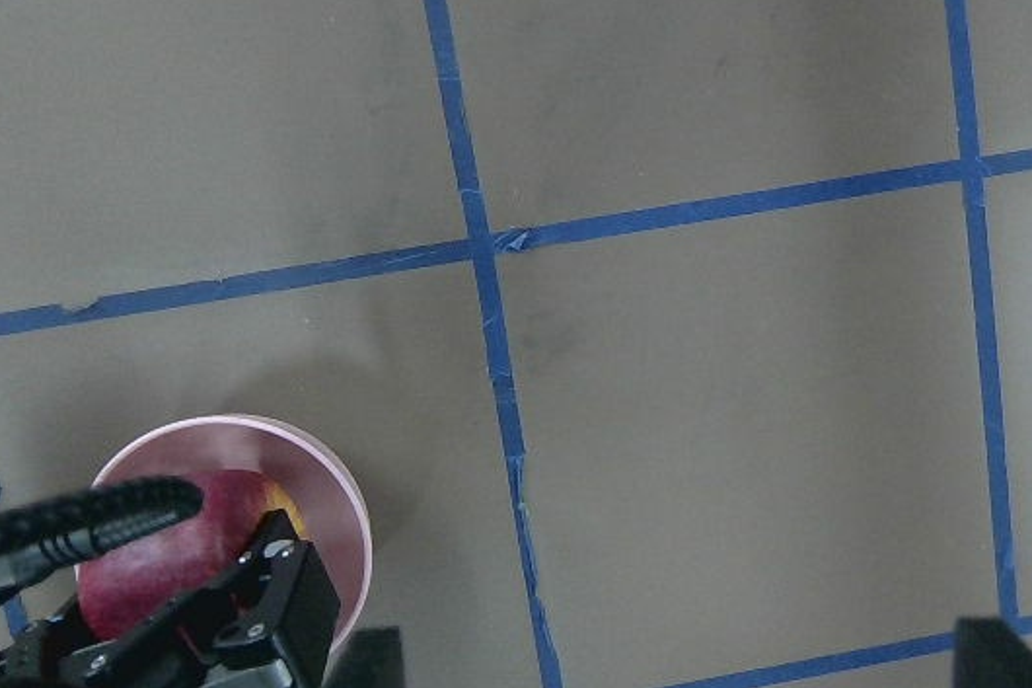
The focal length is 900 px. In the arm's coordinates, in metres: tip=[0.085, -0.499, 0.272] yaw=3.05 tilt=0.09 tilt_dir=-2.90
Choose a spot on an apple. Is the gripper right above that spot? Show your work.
Apple: at (131, 579)
Where the gripper would land: (586, 399)
Offset right in the image ≈ -0.173 m
Offset up in the image ≈ -0.044 m
Image right, in the arm's axes = (cos(yaw), sin(yaw)) = (cos(3.05), sin(3.05)) = (-0.996, 0.091)
Image up, in the arm's axes = (-sin(yaw), cos(yaw)) = (-0.091, -0.996)
Move = offset right × image right + offset up × image up = -0.173 × (-0.996, 0.091) + (-0.044) × (-0.091, -0.996) = (0.176, 0.028) m
New position = tip + move = (0.085, -0.499) + (0.176, 0.028) = (0.261, -0.471) m
Length of the move = √(0.176² + 0.028²) = 0.178 m
Lined up (within 0.02 m)? 0.178 ≥ 0.02, so no
